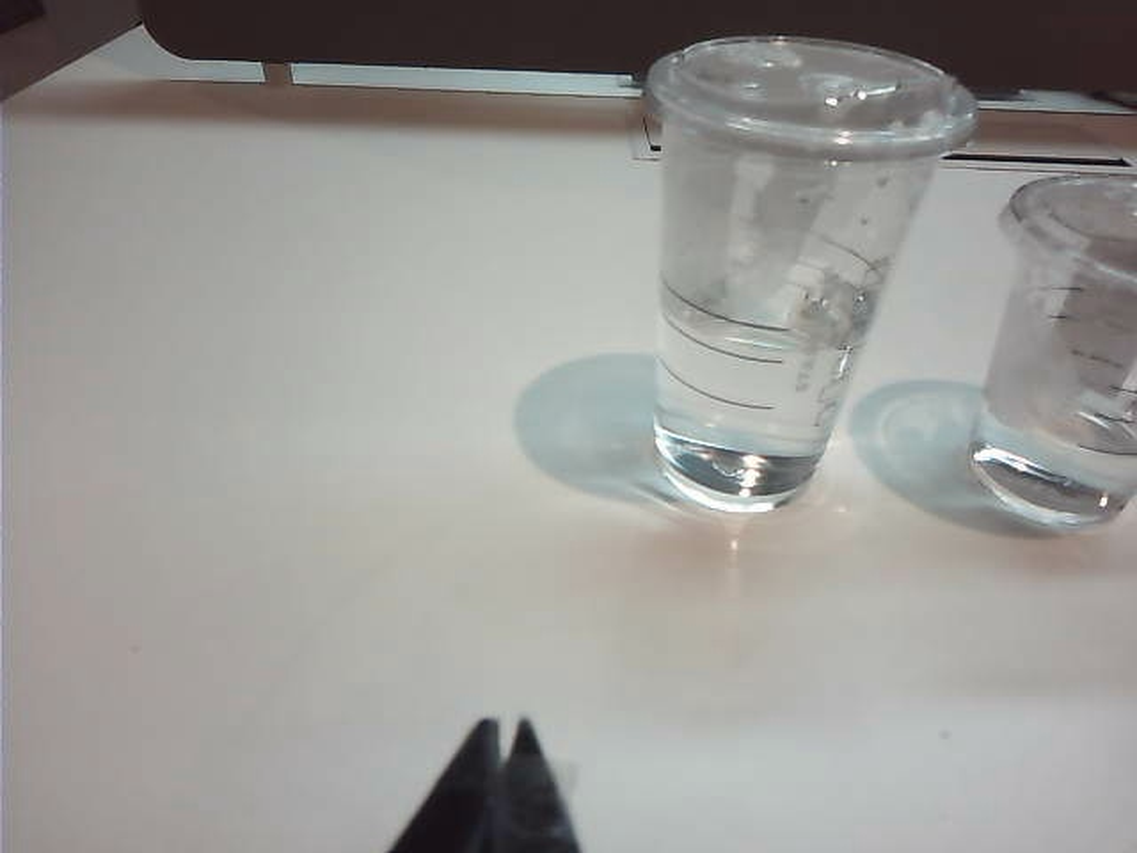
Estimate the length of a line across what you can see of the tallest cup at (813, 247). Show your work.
Actual size ≈ 14.6 cm
Edges: (810, 40), (817, 465)
Apparent size = √((817 - 810)² + (465 - 40)²) = 425 px
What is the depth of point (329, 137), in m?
0.612
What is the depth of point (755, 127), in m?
0.215
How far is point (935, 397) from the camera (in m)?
0.372
